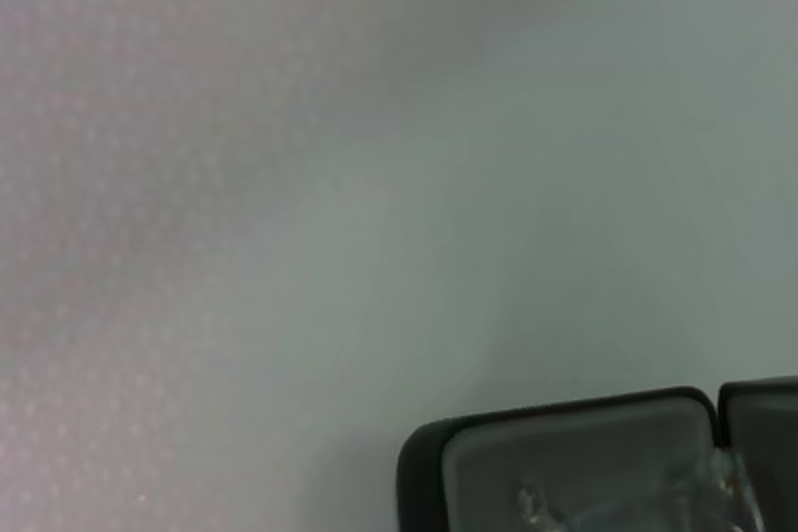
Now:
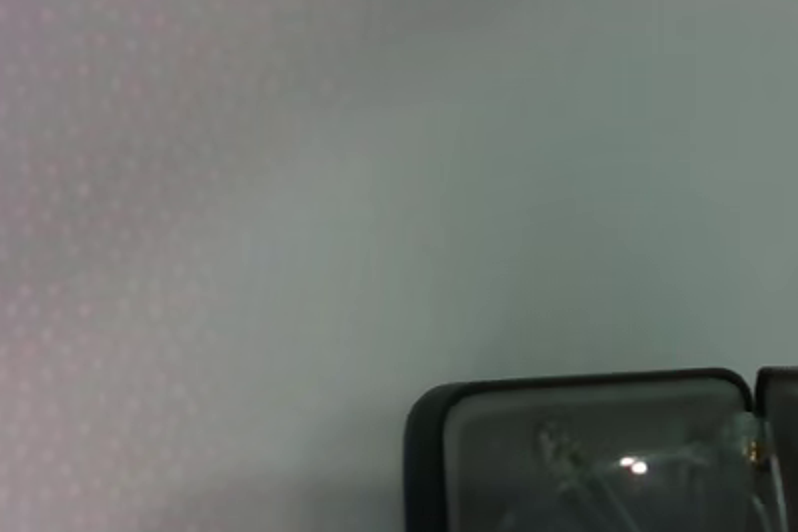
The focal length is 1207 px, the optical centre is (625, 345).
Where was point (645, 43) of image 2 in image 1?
[626, 90]
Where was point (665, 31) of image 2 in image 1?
[646, 77]
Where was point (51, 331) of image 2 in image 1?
[61, 384]
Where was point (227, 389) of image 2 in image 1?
[229, 433]
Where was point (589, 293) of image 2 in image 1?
[580, 330]
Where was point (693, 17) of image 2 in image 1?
[673, 63]
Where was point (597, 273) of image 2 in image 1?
[587, 311]
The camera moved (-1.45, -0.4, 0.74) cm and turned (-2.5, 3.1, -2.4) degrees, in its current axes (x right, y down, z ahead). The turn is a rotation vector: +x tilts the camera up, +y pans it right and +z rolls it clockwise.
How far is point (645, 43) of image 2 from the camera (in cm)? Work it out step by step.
In image 1: (626, 90)
Lens distortion: small
Corrected for the turn = (626, 90) rotated by (2.5, -3.1, 2.4) degrees = (572, 33)
Disparity in x = 572 − 645 = -73 px
Pixels from centre = 572 − 625 = -53 px
Depth = (focal length × move right − pixels from centre × move ahead) / disparity = (1207 × (-1.45) − (-53) × 0.74) / (-73) = (-1750.15 − (-39.22)) / (-73) = -1710.93 / (-73) = 23.4 cm
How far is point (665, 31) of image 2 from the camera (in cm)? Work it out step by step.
In image 1: (646, 77)
Lens distortion: small
Corrected for the turn = (646, 77) rotated by (2.5, -3.1, 2.4) degrees = (593, 21)
Disparity in x = 593 − 665 = -72 px
Pixels from centre = 593 − 625 = -32 px
Depth = (focal length × move right − pixels from centre × move ahead) / disparity = (1207 × (-1.45) − (-32) × 0.74) / (-72) = (-1750.15 − (-23.68)) / (-72) = -1726.47 / (-72) = 24.0 cm
